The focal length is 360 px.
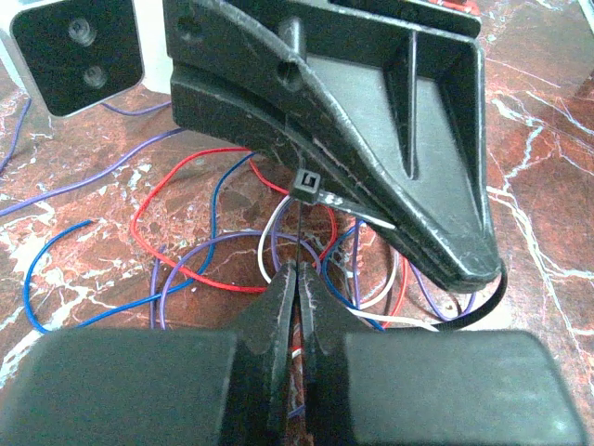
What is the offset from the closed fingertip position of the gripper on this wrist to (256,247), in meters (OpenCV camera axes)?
(-0.014, -0.007, 0.027)

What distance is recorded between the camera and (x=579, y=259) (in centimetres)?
18.1

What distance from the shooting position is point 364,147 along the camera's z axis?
10.5 cm

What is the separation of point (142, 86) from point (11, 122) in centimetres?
7.9

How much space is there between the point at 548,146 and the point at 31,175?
12.04 inches

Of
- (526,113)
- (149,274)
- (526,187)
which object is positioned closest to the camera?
(149,274)

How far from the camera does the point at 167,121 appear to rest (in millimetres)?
224

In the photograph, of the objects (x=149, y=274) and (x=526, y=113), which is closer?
(x=149, y=274)

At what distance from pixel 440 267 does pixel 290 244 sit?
0.285 feet

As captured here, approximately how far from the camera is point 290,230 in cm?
18.3

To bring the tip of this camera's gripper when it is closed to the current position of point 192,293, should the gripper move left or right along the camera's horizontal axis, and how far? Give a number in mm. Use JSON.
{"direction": "left", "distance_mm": 41}

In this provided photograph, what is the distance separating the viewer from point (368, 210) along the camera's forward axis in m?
0.114

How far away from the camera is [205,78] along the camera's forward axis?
0.120m

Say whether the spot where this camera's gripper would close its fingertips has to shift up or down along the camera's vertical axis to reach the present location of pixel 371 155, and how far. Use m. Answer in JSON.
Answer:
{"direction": "up", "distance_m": 0.038}

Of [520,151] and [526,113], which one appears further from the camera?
[526,113]

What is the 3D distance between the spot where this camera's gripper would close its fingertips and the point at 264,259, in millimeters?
26

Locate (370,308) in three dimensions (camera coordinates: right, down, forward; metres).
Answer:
(0.033, 0.038, 0.163)

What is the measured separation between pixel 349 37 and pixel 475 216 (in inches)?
2.76

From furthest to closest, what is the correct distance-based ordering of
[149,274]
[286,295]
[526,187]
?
1. [526,187]
2. [149,274]
3. [286,295]

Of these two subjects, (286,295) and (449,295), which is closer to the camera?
(286,295)

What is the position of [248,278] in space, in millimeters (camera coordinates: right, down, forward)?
(-23, 25, 168)

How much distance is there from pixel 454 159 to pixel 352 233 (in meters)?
0.076

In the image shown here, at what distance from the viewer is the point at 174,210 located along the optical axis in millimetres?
187

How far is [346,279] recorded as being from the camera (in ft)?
0.558

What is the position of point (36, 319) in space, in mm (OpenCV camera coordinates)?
(-111, 40, 153)

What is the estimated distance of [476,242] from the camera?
103 mm

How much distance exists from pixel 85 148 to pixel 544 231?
25.8 cm
